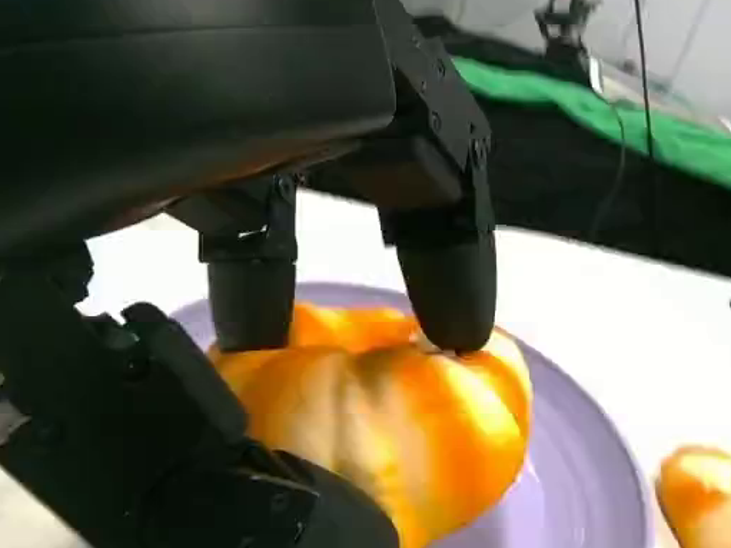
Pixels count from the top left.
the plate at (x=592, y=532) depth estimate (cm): 19.3
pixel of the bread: (x=389, y=427)
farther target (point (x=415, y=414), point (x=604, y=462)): point (x=604, y=462)
